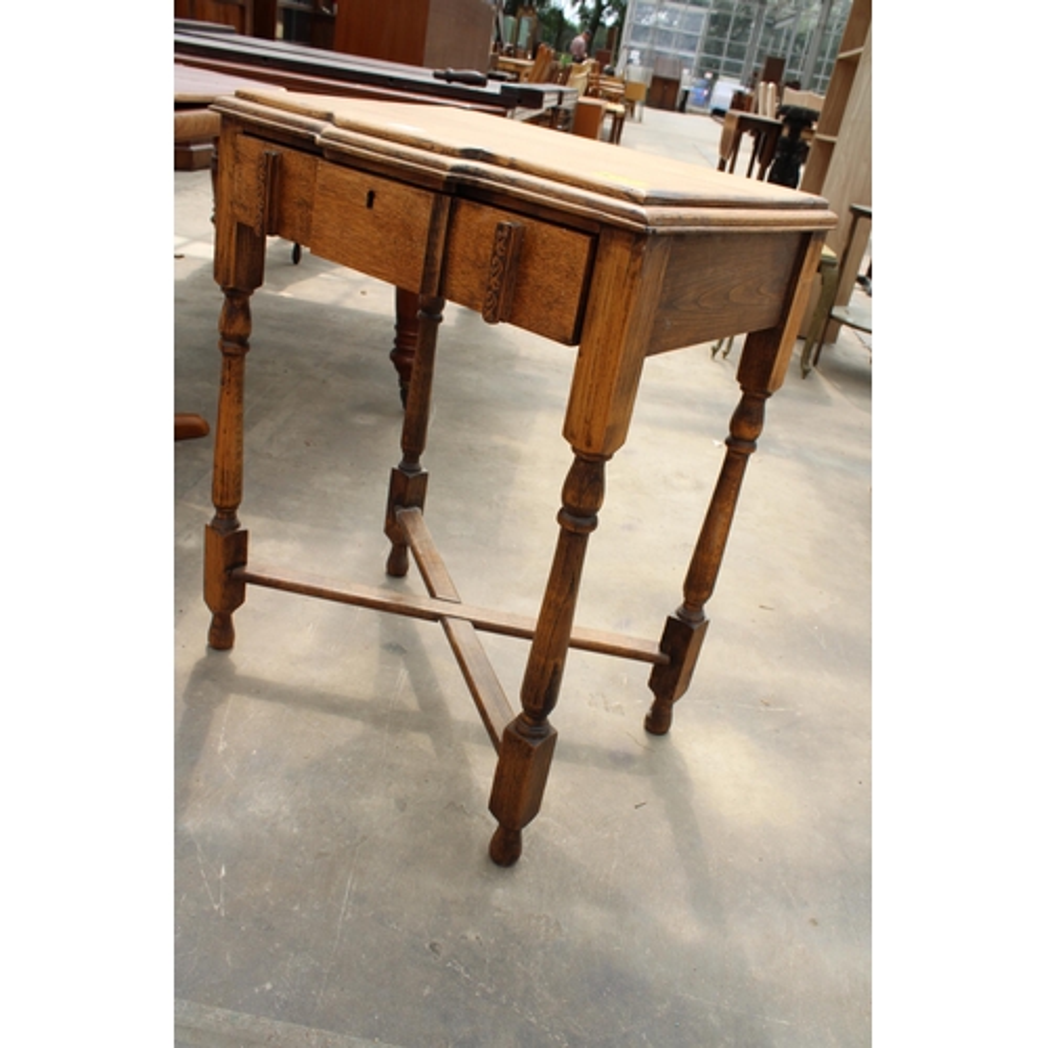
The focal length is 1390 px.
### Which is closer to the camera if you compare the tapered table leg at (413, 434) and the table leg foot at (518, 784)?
table leg foot

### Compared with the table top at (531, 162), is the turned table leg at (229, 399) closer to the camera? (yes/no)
no

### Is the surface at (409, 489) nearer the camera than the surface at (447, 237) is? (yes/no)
no

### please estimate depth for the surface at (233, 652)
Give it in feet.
6.7

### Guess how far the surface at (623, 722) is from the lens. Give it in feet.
6.7

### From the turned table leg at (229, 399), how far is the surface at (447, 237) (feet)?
1.7

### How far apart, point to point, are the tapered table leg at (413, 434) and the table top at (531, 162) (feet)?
2.6

